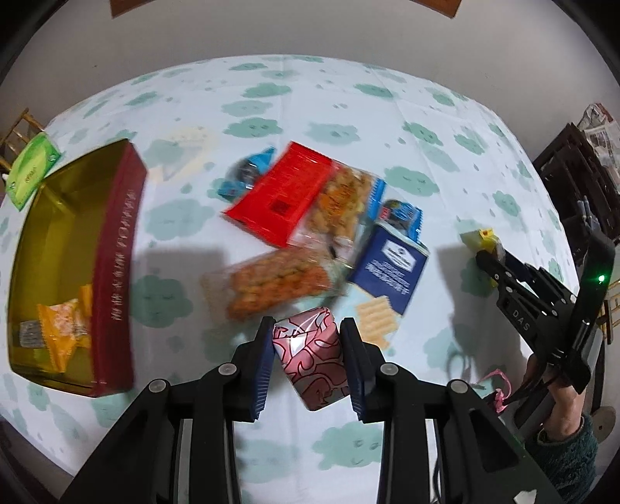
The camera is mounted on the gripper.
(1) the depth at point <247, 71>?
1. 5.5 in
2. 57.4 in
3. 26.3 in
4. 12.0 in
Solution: 4
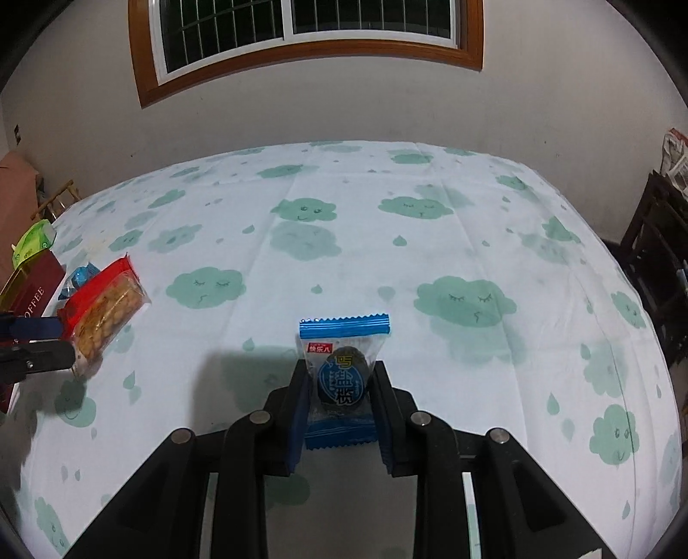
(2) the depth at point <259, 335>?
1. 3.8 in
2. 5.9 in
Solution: 2
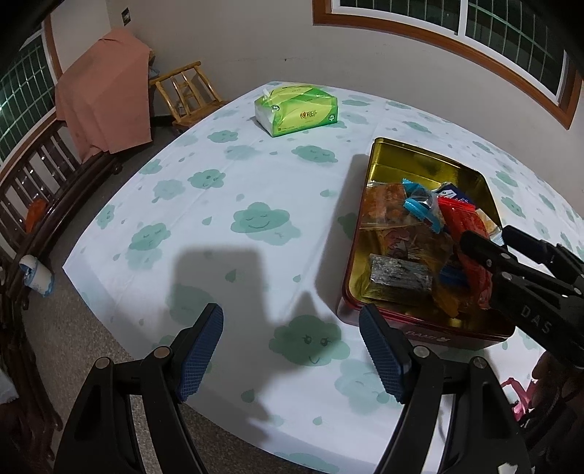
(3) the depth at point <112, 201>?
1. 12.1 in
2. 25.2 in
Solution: 1
